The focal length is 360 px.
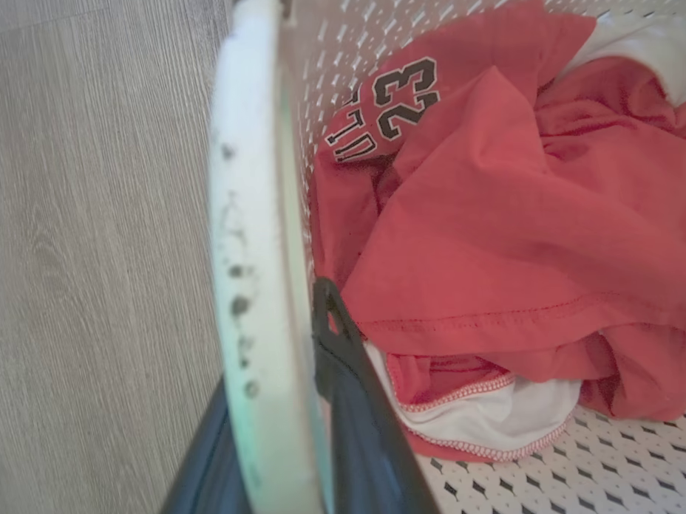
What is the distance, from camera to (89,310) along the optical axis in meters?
0.344

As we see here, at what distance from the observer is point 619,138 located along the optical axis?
0.165 meters

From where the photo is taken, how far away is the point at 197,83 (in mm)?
355

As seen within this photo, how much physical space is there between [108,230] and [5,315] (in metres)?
0.141

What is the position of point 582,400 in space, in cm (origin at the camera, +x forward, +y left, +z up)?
(19.7, -12.3, -7.4)

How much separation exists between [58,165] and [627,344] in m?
0.463

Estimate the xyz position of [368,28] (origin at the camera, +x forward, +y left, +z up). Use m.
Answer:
(0.146, -0.011, 0.095)

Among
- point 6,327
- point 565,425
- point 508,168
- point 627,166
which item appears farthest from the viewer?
point 6,327

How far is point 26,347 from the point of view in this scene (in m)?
0.339

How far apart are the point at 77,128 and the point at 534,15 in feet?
1.299

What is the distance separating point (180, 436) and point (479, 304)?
0.350 meters

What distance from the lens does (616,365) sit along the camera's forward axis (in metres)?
0.174

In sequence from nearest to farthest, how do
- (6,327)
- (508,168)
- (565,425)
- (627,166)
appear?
(508,168), (627,166), (565,425), (6,327)

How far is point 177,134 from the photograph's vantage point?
13.74 inches

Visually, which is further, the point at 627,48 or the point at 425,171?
the point at 627,48

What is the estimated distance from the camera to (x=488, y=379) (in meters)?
0.165

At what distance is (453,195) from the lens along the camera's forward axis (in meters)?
0.132

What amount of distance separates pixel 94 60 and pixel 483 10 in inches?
14.83

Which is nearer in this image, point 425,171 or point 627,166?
point 425,171

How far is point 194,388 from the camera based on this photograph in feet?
1.185

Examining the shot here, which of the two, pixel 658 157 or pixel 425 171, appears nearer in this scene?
pixel 425 171

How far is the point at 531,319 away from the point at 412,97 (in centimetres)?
10.5

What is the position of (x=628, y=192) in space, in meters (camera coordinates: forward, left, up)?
(0.156, -0.118, 0.027)
